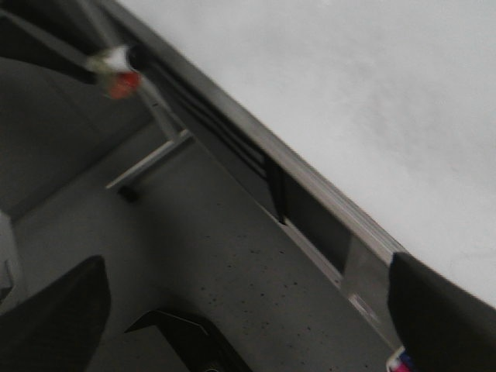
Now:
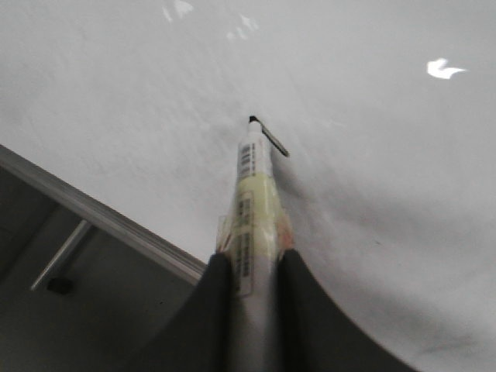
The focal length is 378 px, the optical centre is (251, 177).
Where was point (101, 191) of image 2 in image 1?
[246, 99]
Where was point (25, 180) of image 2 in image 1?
[187, 78]
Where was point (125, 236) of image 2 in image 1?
[252, 137]
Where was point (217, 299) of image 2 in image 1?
on the gripper
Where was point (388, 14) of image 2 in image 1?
out of view
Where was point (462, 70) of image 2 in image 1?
out of view
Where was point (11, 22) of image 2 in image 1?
out of view
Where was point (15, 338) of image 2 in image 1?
[80, 224]
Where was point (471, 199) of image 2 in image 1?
out of view
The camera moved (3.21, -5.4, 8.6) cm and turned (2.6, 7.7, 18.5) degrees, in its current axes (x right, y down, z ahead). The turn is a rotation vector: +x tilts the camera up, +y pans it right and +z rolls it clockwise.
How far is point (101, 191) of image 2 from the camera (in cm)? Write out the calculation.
In image 1: (246, 99)
Lens distortion: small
With the camera's turn undone = (246, 99) rotated by (-2.6, -7.7, -18.5) degrees = (174, 129)
Parallax in x = 174 - 101 = 73 px
Pixels from centre = 174 - 251 = -77 px
Depth = (focal length * move right - pixels from centre * move ahead) / parallax = (378 * 3.21 - (-77) * 8.6) / 73 = (1213.38 - (-662.2)) / 73 = 1875.58 / 73 = 25.7 cm
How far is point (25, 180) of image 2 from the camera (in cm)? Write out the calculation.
In image 1: (187, 78)
Lens distortion: small
With the camera's turn undone = (187, 78) rotated by (-2.6, -7.7, -18.5) degrees = (108, 127)
Parallax in x = 108 - 25 = 83 px
Pixels from centre = 108 - 251 = -143 px
Depth = (focal length * move right - pixels from centre * move ahead) / parallax = (378 * 3.21 - (-143) * 8.6) / 83 = (1213.38 - (-1229.8)) / 83 = 2443.18 / 83 = 29.4 cm
